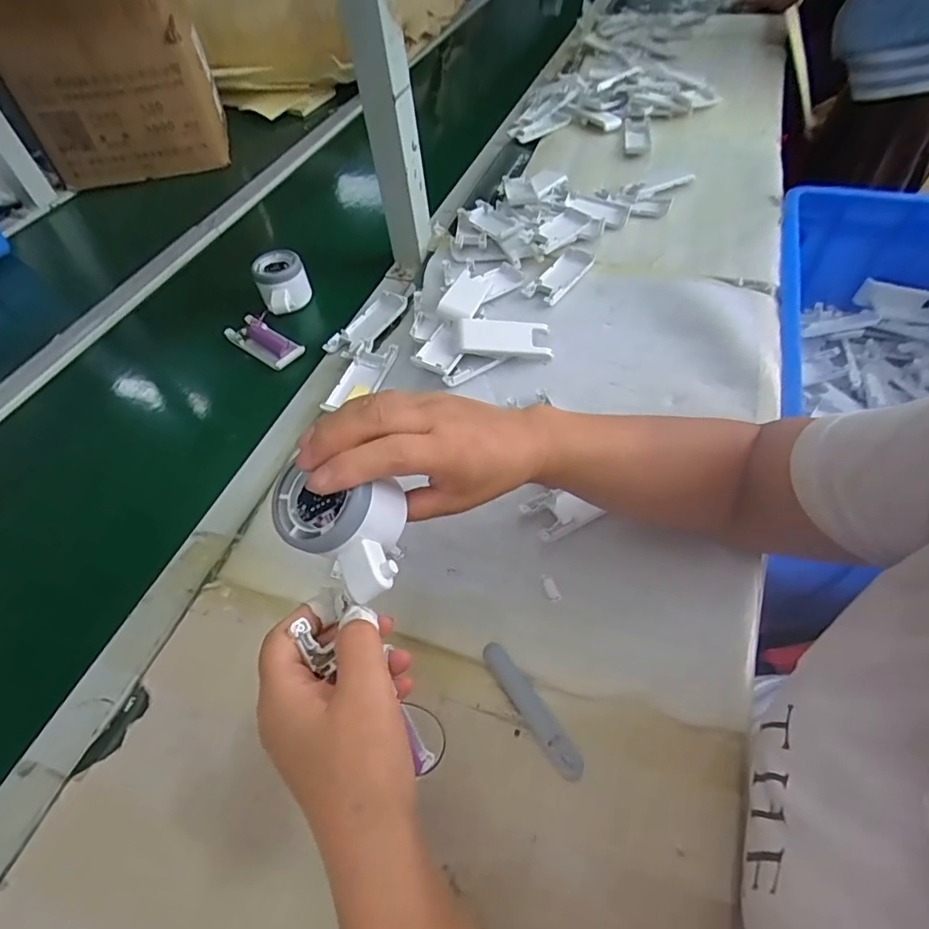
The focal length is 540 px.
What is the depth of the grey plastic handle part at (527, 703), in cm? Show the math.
Edge pixels: (487, 644), (580, 778)
True size ≈ 10.9 cm
Size in the image = √((580 − 487)² + (778 − 644)²) = 163 px
Distance from the camera = focal length × true size / size in the image = 540 × 10.9 / 163 = 36.1 cm
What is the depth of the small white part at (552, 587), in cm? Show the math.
Edge pixels: (544, 576), (556, 602)
True size ≈ 2.2 cm
Size in the image = √((556 − 544)² + (602 − 576)²) = 29 px
Distance from the camera = focal length × true size / size in the image = 540 × 2.2 / 29 = 41.0 cm
